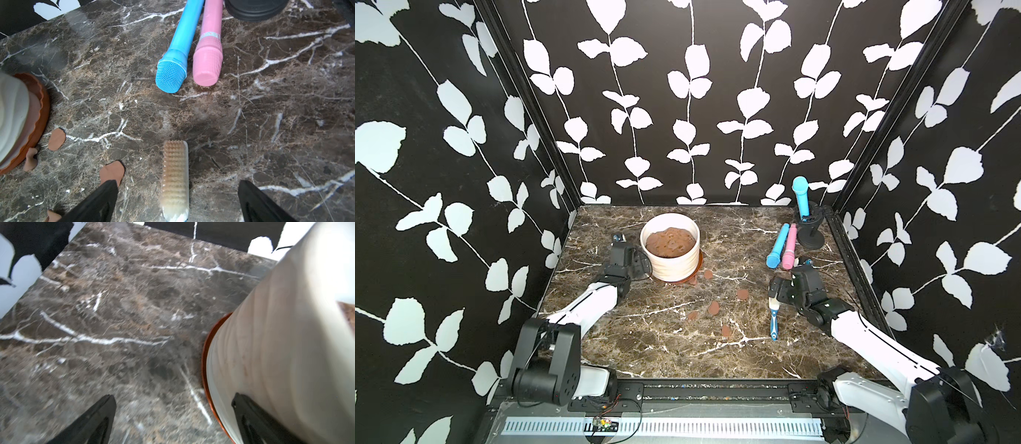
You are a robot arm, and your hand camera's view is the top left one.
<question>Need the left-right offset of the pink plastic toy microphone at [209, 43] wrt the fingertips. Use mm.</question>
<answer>48 mm right</answer>
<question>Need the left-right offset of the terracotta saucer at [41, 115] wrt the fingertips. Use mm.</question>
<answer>273 mm left</answer>
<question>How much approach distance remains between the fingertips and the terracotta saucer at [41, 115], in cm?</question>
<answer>16 cm</answer>
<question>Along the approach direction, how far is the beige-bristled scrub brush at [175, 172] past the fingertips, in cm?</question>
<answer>7 cm</answer>
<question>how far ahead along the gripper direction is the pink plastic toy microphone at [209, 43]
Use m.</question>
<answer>0.14 m</answer>
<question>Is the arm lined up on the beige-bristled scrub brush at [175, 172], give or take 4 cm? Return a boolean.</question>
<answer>false</answer>
